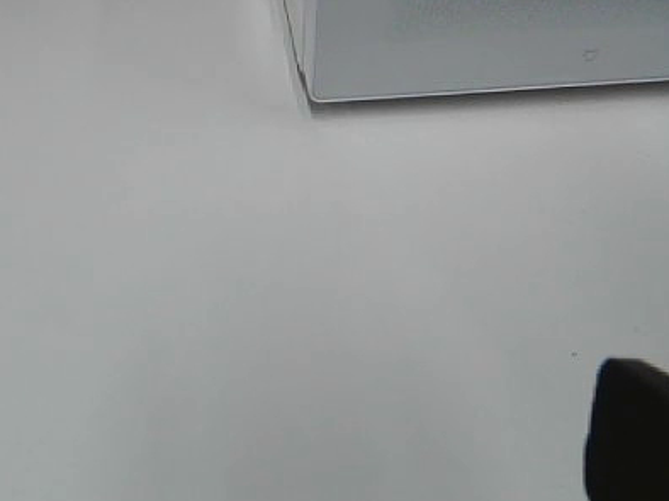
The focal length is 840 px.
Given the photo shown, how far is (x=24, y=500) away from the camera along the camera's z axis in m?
0.352

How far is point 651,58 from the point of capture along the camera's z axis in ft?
1.721

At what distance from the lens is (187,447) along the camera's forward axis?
371mm

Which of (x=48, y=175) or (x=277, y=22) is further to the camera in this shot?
(x=277, y=22)

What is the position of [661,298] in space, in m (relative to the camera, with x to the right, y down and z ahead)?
(0.160, 0.023, 0.437)

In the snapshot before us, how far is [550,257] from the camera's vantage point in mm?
450

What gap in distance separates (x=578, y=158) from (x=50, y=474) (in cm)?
33.2

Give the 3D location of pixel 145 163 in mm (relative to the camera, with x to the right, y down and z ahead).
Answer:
(-110, -50, 479)

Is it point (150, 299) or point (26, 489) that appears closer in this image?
point (26, 489)

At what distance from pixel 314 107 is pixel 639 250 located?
0.200 meters

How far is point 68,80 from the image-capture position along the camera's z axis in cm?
52.1

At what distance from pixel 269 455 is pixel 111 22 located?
335mm

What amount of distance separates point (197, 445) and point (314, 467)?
52 mm

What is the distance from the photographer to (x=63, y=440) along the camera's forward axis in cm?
36.9

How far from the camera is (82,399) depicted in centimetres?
38.2

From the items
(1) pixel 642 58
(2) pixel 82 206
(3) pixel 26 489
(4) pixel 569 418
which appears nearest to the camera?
(3) pixel 26 489

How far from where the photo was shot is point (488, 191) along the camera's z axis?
477 mm

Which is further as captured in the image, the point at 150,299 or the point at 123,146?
the point at 123,146

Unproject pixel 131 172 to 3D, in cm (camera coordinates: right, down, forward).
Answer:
(-11.7, -4.5, 47.4)

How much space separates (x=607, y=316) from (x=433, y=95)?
6.69 inches

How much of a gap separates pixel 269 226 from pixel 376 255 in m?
0.060

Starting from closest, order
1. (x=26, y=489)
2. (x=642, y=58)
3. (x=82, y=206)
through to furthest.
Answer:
(x=26, y=489), (x=82, y=206), (x=642, y=58)

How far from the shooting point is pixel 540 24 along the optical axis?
492 millimetres
